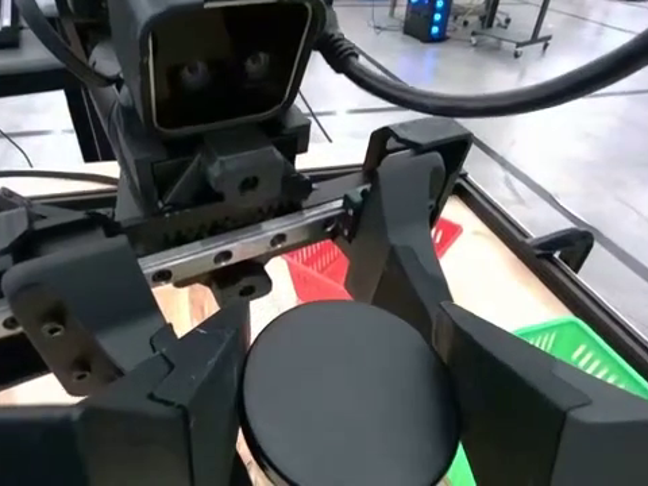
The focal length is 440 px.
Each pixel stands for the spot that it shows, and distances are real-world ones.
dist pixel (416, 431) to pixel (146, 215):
10.0 cm
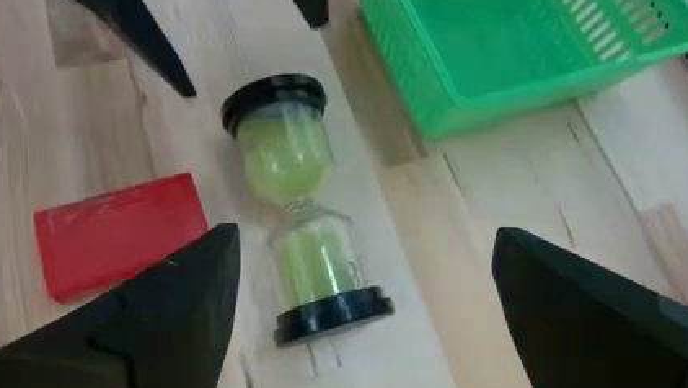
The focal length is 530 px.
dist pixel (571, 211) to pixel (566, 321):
20.9 cm
